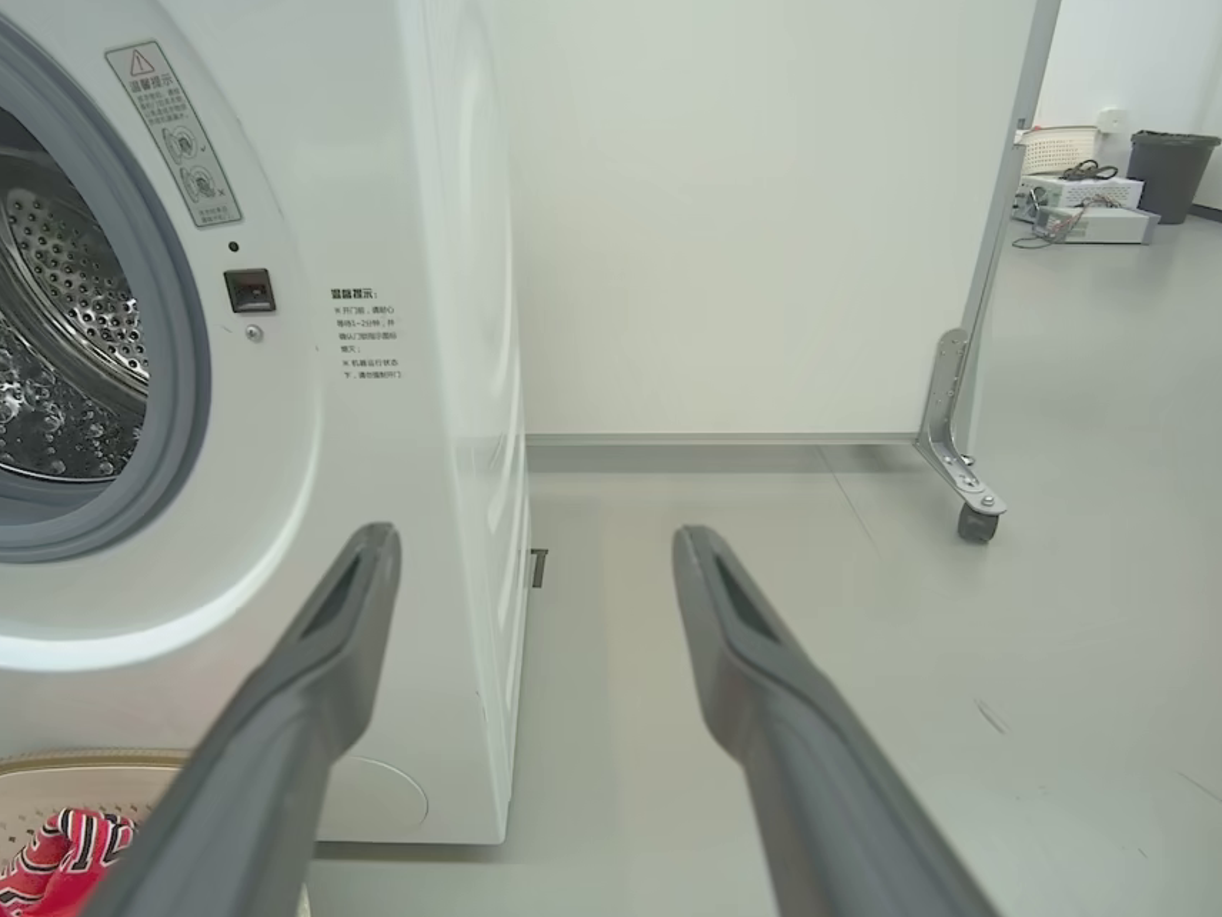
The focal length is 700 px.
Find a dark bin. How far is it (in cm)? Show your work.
Position in the image: (1171, 174)
Edge pixels: (1127, 171), (1200, 181)
Apparent size = √((1200 - 1127)² + (181 - 171)²) = 74 px
Physical size ≈ 23.5 cm
Depth = focal length × physical size / apparent size = 700 × 23.5 / 74 = 222.3 cm
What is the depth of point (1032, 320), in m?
1.509
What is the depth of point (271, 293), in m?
0.312
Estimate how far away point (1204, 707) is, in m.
0.590
